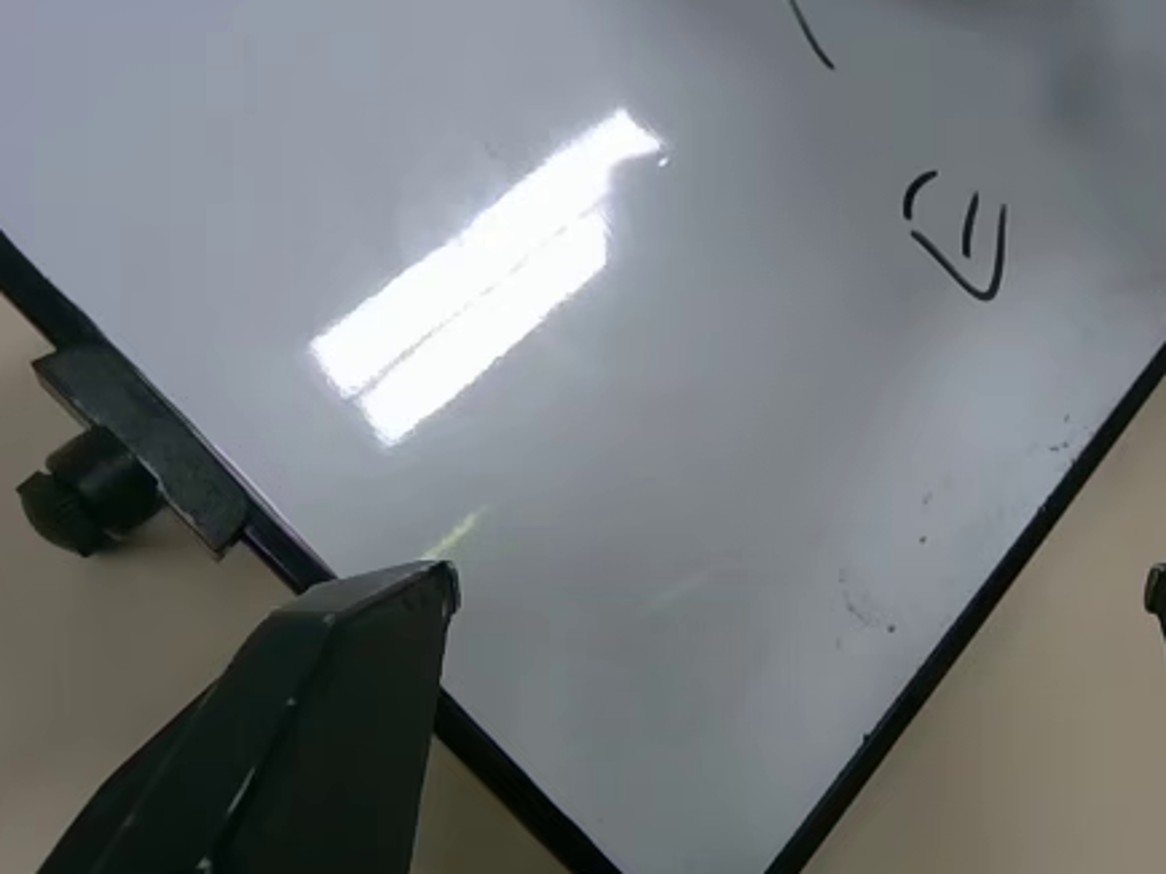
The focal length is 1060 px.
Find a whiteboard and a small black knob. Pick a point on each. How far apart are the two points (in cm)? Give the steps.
Whiteboard: pixel (534, 223), depth ≈ 16.8 cm
Small black knob: pixel (92, 497), depth ≈ 13.1 cm
Difference across the image ≈ 6.6 cm
Depth difference = 16.8 − 13.1 = 3.7 cm
Straight-line distance = √(difference across the image² + depth difference²) = √(6.6² + 3.7²) = 7.6 cm
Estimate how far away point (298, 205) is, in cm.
15.3
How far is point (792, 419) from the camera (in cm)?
18.2
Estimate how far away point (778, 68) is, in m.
0.19
